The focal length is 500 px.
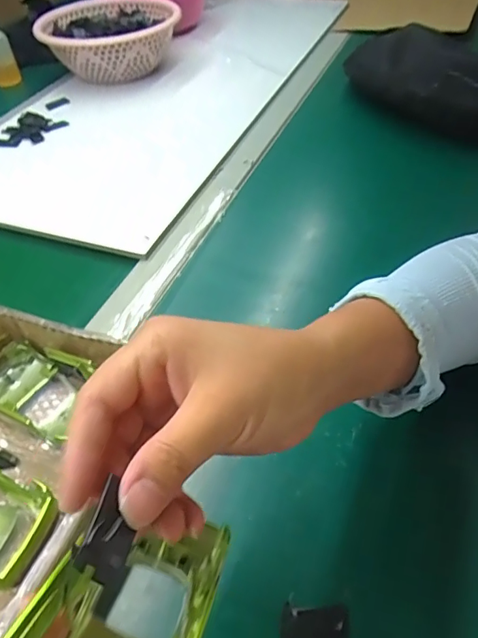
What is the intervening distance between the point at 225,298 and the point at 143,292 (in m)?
0.071

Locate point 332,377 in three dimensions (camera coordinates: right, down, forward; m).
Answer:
(0.040, 0.025, 0.212)

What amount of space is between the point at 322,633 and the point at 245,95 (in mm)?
756

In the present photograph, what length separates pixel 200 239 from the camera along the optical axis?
0.478 meters

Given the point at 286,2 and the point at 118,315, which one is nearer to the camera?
the point at 118,315

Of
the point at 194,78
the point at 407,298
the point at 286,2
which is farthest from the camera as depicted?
the point at 286,2

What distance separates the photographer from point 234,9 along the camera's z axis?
3.158ft

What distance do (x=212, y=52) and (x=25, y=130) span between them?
1.148ft

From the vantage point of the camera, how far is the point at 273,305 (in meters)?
0.411

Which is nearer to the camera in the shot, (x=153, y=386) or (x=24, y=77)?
(x=153, y=386)

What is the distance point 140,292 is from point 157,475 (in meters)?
0.273

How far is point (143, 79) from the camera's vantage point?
736mm

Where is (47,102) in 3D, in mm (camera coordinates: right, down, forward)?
(-260, -294, 680)

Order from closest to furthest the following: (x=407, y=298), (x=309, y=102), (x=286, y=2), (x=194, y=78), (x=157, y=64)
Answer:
1. (x=407, y=298)
2. (x=309, y=102)
3. (x=157, y=64)
4. (x=194, y=78)
5. (x=286, y=2)

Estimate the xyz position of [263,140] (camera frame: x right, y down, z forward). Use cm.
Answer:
(4.7, -34.5, 96.1)

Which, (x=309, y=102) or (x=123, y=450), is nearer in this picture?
(x=123, y=450)

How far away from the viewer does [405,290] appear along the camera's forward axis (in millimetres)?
266

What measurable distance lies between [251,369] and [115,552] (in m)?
0.075

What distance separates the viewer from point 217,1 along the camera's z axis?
0.948 m

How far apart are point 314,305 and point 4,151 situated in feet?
1.460

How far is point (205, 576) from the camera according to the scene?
0.691 feet

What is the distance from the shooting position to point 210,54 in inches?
31.81

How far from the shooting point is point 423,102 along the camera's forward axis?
0.550m
